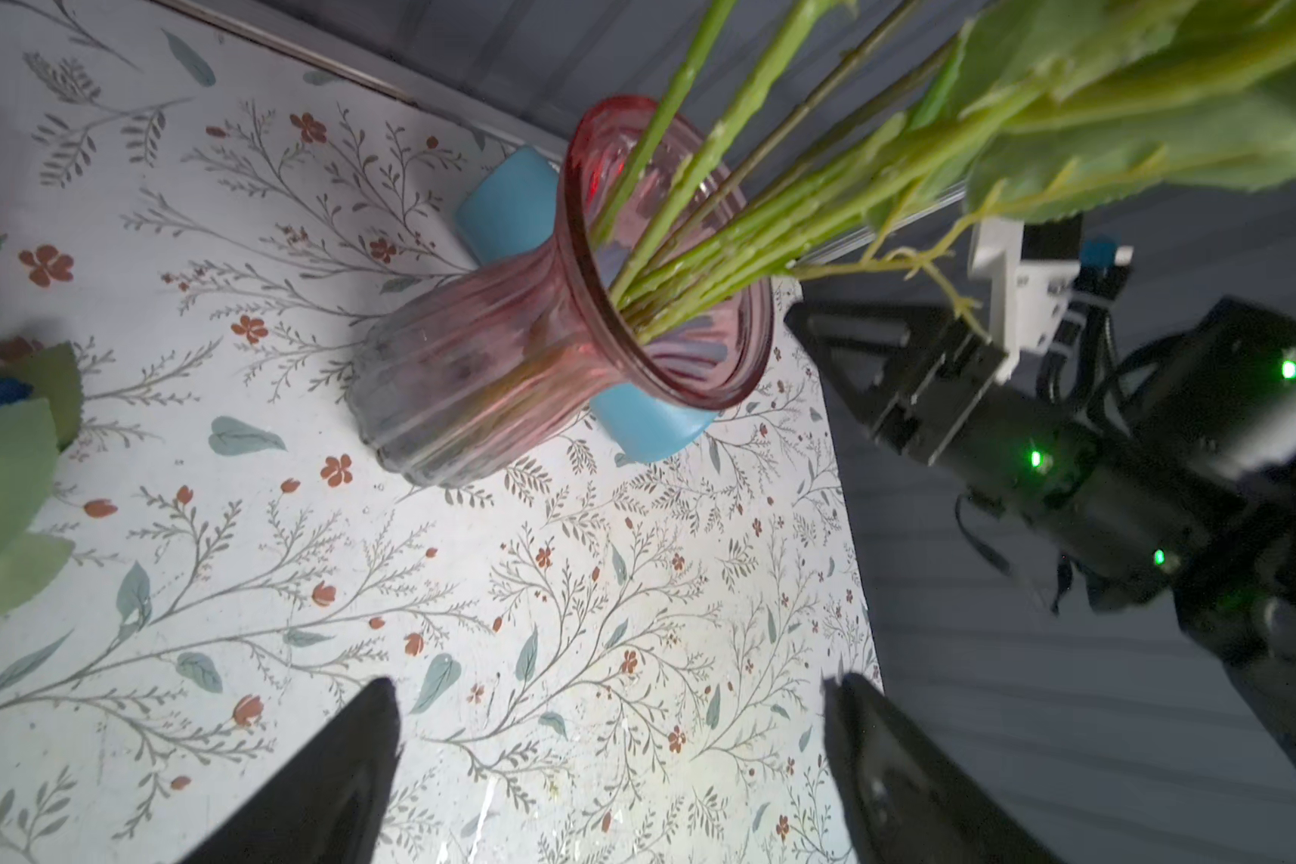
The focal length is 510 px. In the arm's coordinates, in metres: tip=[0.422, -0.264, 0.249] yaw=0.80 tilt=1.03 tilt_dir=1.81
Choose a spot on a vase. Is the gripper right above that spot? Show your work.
Vase: pixel (480, 366)
Going straight down, the gripper lands at: (312, 643)
Gap right in the picture ≈ 0.011 m
Gap up in the picture ≈ 0.098 m
Picture right, in the arm's axes = (cos(yaw), sin(yaw)) = (cos(0.80), sin(0.80)) = (0.697, 0.717)
Picture up, in the arm's axes = (-sin(yaw), cos(yaw)) = (-0.717, 0.697)
Move = gap right · picture right + gap up · picture up = 0.011 · (0.697, 0.717) + 0.098 · (-0.717, 0.697) = (-0.063, 0.076) m
New position = tip + move = (0.422, -0.264) + (-0.063, 0.076) = (0.359, -0.188) m
Length of the move = √((-0.063)² + 0.076²) = 0.099 m
Lined up (within 0.02 m)? 0.099 ≥ 0.02, so no
